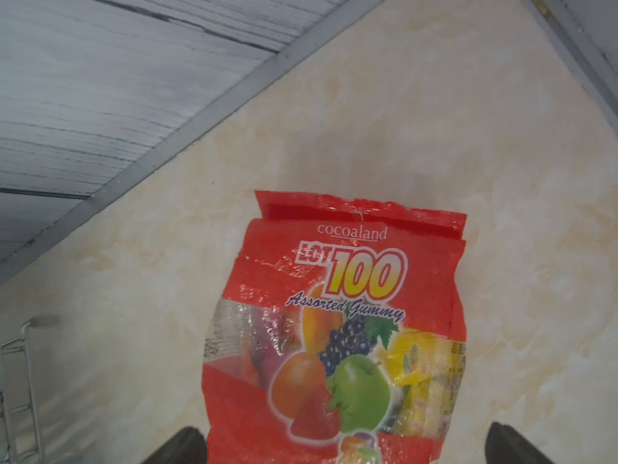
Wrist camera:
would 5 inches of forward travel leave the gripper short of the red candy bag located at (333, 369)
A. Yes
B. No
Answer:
B
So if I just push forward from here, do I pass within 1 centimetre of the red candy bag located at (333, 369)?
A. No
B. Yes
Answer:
A
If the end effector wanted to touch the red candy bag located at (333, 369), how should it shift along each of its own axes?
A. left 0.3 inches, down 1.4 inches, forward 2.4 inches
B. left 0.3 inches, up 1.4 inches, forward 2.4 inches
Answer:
A
